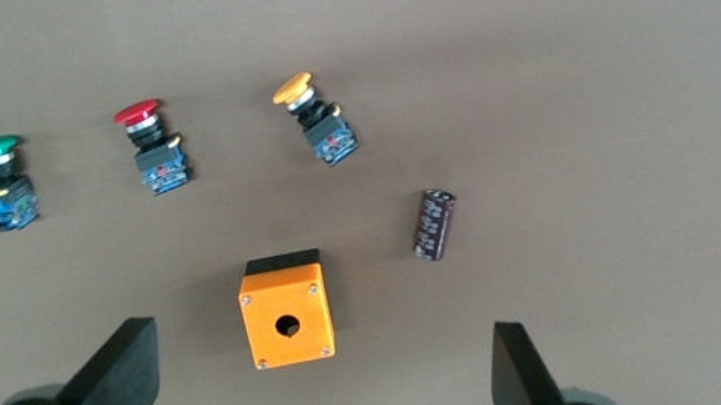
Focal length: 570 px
What's the horizontal offset of the orange box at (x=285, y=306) from the tool tip in this view? Left: 5.8 centimeters
how far do the fingers have to go forward to get to the orange box 32.2 centimeters
